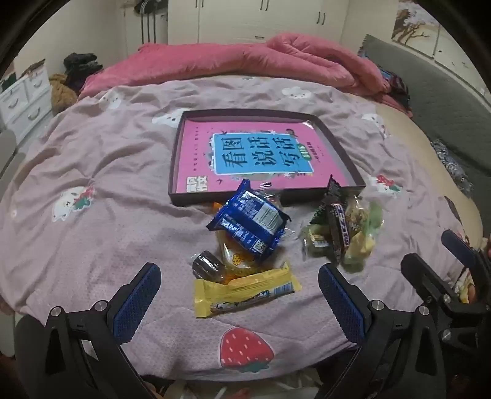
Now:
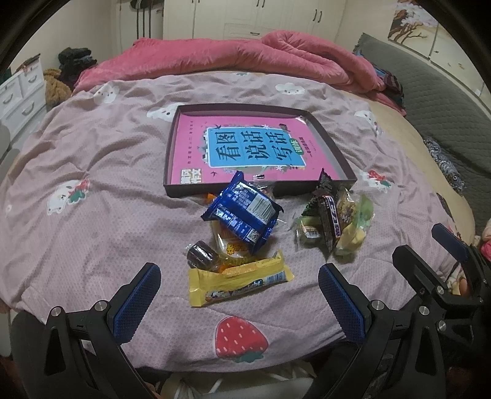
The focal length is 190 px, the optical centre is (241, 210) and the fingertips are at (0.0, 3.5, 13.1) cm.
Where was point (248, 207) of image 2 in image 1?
[255, 217]
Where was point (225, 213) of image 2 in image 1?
[231, 223]
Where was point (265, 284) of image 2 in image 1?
[272, 295]
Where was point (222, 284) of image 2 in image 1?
[228, 295]
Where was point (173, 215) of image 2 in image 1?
[179, 225]
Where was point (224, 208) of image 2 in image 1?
[230, 218]
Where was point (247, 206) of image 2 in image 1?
[254, 216]
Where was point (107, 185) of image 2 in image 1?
[112, 193]
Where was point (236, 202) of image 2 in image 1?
[242, 212]
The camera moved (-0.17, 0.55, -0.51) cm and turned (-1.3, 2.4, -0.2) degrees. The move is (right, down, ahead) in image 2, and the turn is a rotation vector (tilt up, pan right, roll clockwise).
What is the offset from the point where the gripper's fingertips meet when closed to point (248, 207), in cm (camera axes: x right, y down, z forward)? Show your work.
Match in image 1: (255, 217)
Lens distortion: small
Without the rotation = (255, 217) rotated by (1.3, -2.4, 0.2) degrees = (247, 213)
Parallax in y = 213 - 207 = 6 px, too small to triangulate
Depth: about 19.3 cm
Right of the camera = (x - centre x) * depth / focal length = (248 - 241) * 19.3 / 190 = 0.7 cm
Down from the camera = (y - centre y) * depth / focal length = (207 - 210) * 19.3 / 190 = -0.3 cm
From the fingertips = (right, down, depth) - fingertips = (0.7, -0.3, 19.3) - (0.0, 3.5, 13.1) = (0.7, -3.8, 6.2) cm
Is that point where the fingertips would close? no
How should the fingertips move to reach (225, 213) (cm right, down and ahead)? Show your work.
Match in image 1: (231, 223)
Lens distortion: small
Without the rotation = (231, 223) rotated by (1.3, -2.4, 0.2) degrees = (223, 219)
Parallax in y = 219 - 213 = 6 px, too small to triangulate
Depth: about 19.1 cm
Right of the camera = (x - centre x) * depth / focal length = (225 - 241) * 19.1 / 190 = -1.6 cm
Down from the camera = (y - centre y) * depth / focal length = (213 - 210) * 19.1 / 190 = 0.3 cm
From the fingertips = (right, down, depth) - fingertips = (-1.6, 0.3, 19.1) - (0.0, 3.5, 13.1) = (-1.6, -3.2, 6.0) cm
Is that point where the fingertips would close? no
